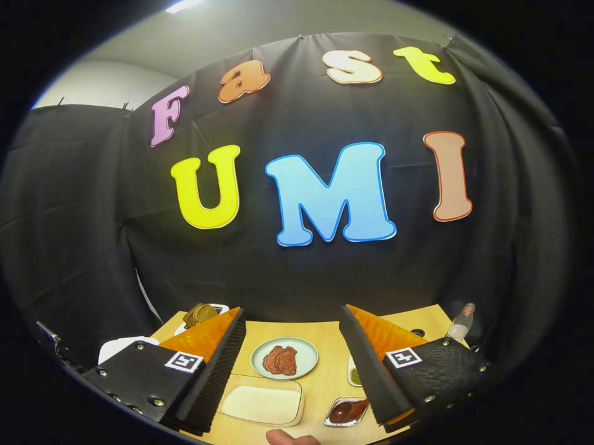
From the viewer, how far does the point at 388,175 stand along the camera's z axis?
0.499 m

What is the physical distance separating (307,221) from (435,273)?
0.477 m

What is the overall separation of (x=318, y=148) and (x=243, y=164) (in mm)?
241

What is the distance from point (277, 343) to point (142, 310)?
28.67 inches

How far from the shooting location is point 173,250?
69.1 centimetres

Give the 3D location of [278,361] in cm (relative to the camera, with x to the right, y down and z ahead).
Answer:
(-5.1, 46.8, 44.8)

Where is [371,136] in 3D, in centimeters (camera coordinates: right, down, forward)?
(21.6, -27.9, 49.3)

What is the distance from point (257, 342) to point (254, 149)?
73.9cm

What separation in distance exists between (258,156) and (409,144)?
0.457 metres

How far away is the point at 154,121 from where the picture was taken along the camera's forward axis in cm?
60.1

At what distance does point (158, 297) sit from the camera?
78.4 cm

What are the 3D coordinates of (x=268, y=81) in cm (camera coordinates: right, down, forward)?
(-9.4, -56.6, 52.3)

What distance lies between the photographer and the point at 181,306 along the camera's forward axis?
760 millimetres

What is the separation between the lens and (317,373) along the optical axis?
0.401 meters

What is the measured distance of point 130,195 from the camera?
0.689 m

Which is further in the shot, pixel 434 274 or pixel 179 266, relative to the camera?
pixel 179 266

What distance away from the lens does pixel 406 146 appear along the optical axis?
471mm

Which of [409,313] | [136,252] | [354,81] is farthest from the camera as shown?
[136,252]

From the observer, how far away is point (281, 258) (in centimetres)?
61.6

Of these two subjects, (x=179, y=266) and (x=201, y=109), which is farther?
(x=179, y=266)

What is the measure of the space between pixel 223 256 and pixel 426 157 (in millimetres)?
752

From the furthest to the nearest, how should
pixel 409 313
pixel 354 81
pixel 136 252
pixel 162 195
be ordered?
1. pixel 136 252
2. pixel 162 195
3. pixel 409 313
4. pixel 354 81
